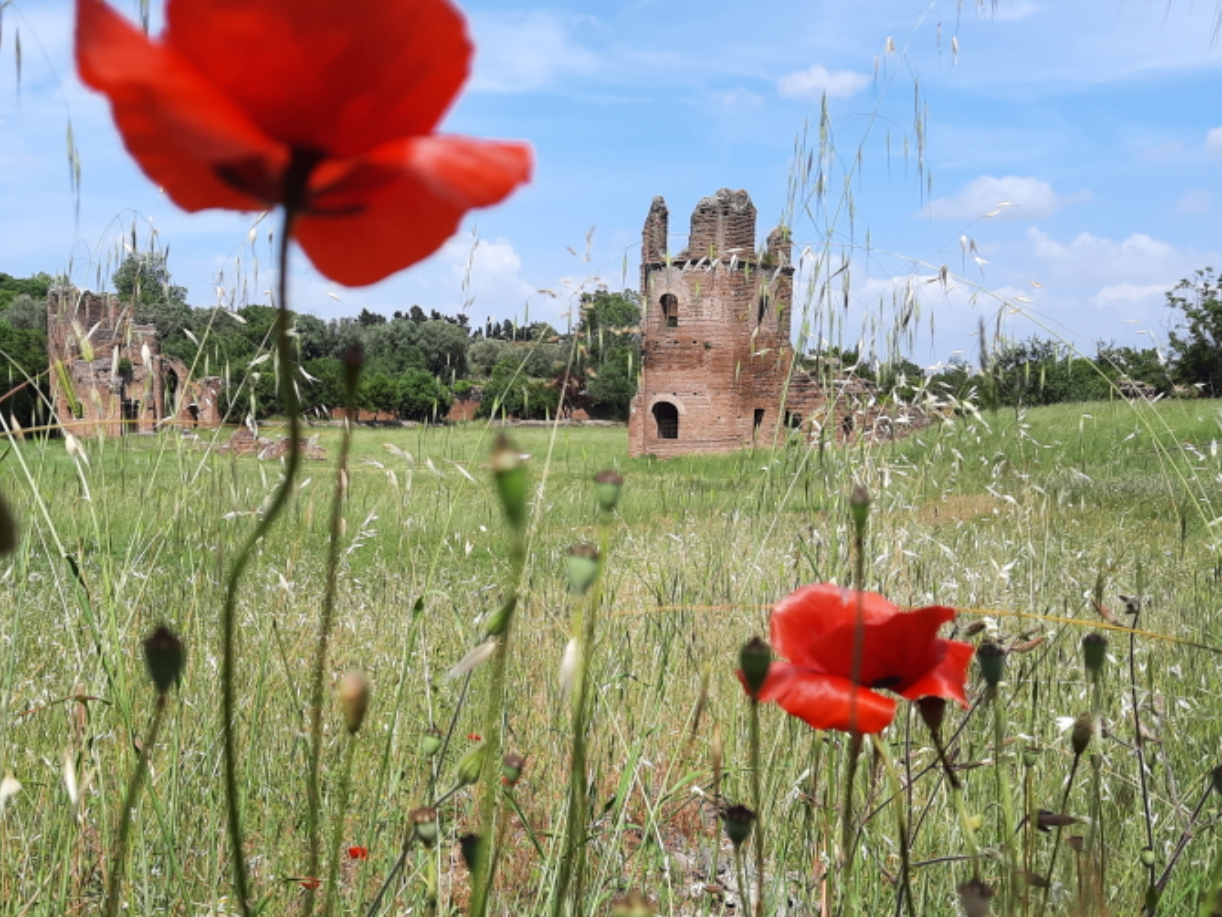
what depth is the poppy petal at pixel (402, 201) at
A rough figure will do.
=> Along the camera's viewing axis, the poppy petal at pixel (402, 201) is 0.25 meters out.
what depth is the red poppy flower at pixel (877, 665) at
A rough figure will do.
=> Along the camera's viewing axis, the red poppy flower at pixel (877, 665) is 0.38 meters out.
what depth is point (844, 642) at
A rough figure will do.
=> Along the camera's viewing axis, point (844, 642) is 0.37 meters out.
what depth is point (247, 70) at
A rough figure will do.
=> Along the camera's viewing axis, point (247, 70) is 0.25 meters out.
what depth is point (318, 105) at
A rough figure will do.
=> Along the camera's viewing axis, point (318, 105) is 0.25 meters out.
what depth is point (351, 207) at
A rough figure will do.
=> Along the camera's viewing axis, point (351, 207) is 0.26 meters out.
